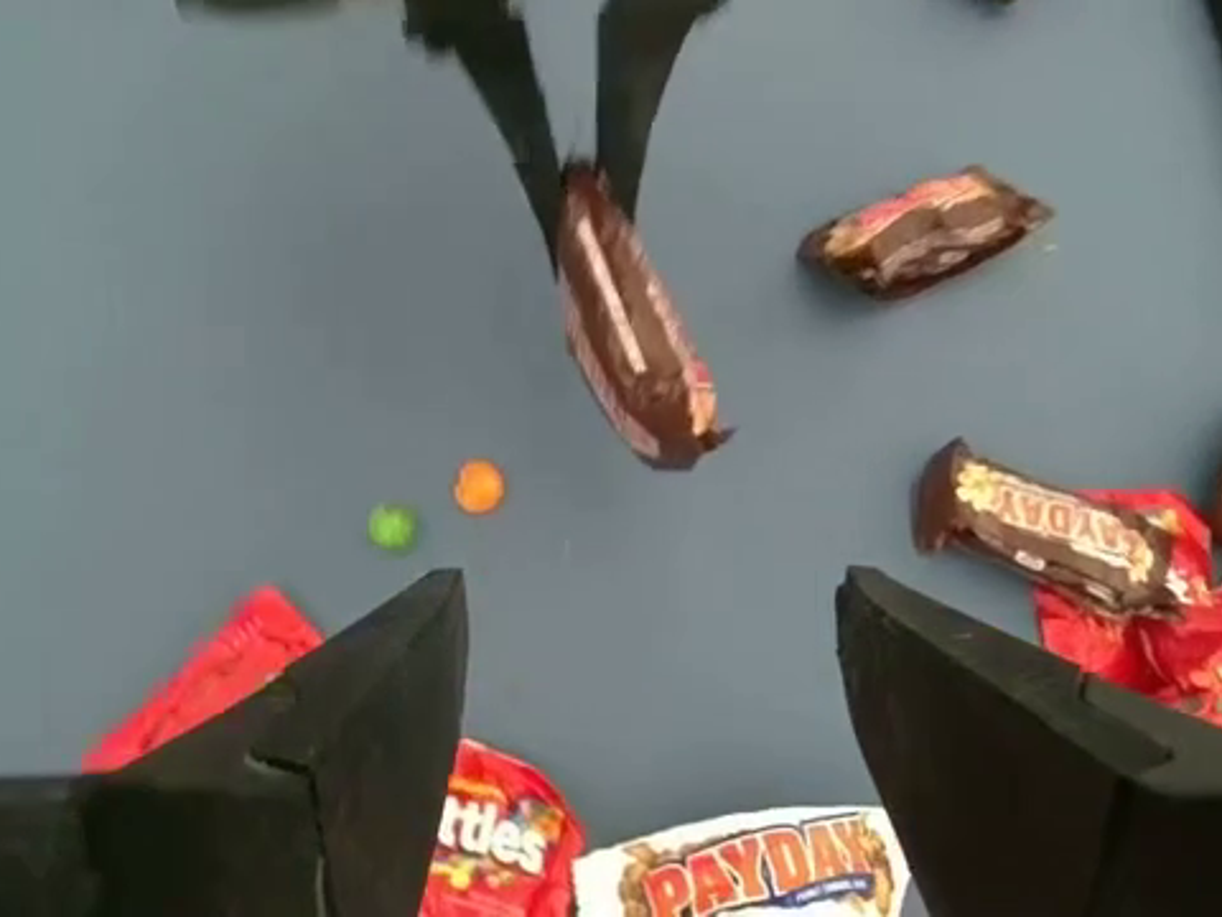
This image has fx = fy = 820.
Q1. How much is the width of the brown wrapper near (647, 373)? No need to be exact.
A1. Roughly 29 mm.

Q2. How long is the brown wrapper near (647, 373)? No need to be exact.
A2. Estimated 77 mm.

